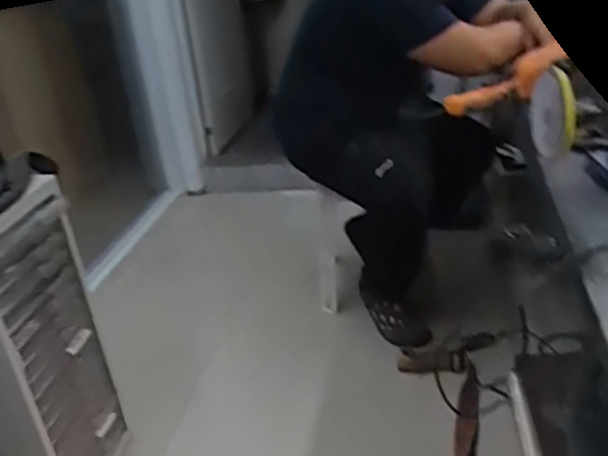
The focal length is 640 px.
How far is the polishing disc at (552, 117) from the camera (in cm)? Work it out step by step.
Edge pixels: (553, 66), (552, 157)
Actual size ≈ 11.8 cm
Size in pixels = √((553 - 552)² + (157 - 66)²) = 91 px
Distance = focal length × actual size / size in pixels = 640 × 11.8 / 91 = 83.0 cm
